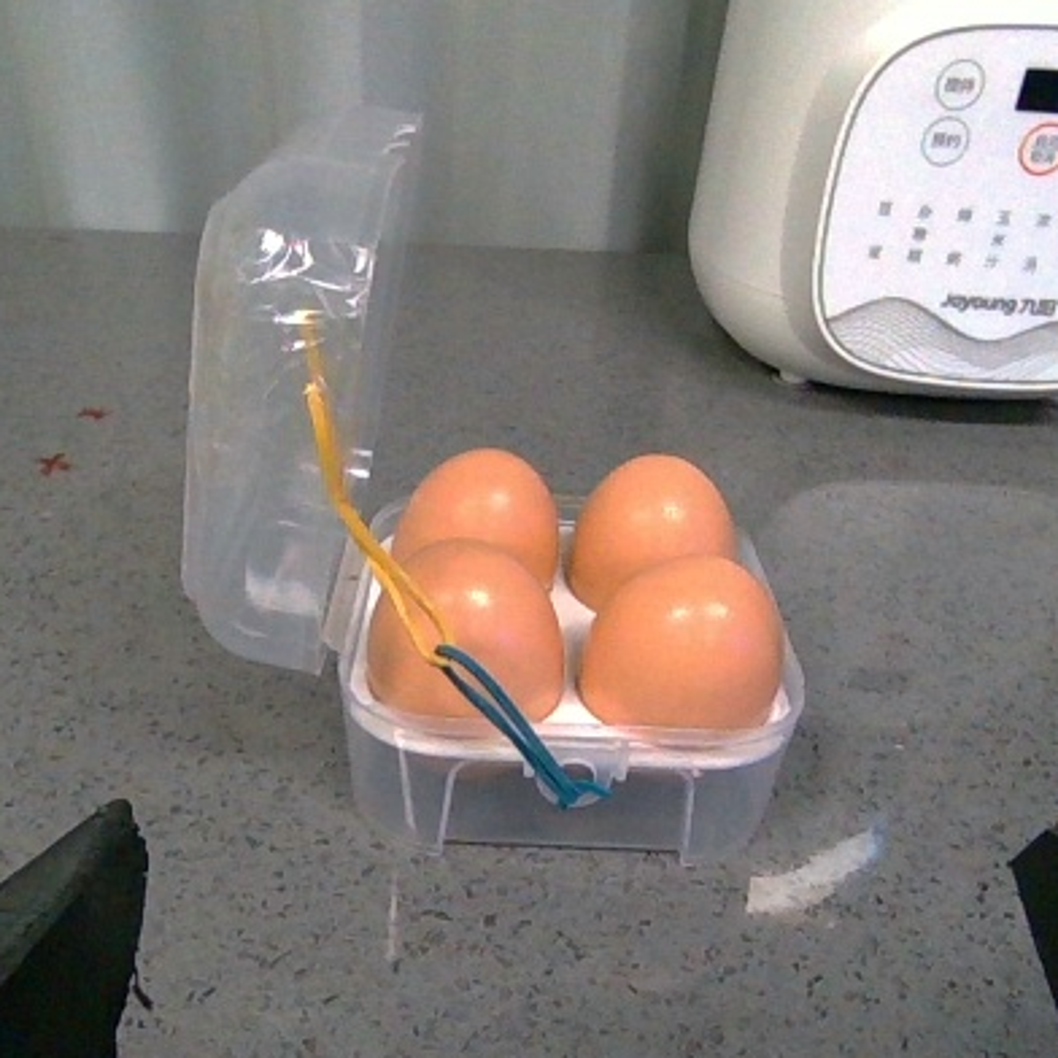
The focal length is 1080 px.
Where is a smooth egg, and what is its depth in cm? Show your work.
Position in the image: (684, 651)
Edges: (587, 642), (784, 642)
Size in pixels = 784 - 587 = 197 px
Physical size ≈ 4.0 cm
Distance = focal length × physical size / size in pixels = 1080 × 4.0 / 197 = 21.9 cm
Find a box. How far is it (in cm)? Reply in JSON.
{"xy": [306, 241], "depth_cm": 16.4}
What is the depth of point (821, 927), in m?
0.222
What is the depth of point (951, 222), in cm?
40.5
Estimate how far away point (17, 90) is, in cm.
63.4
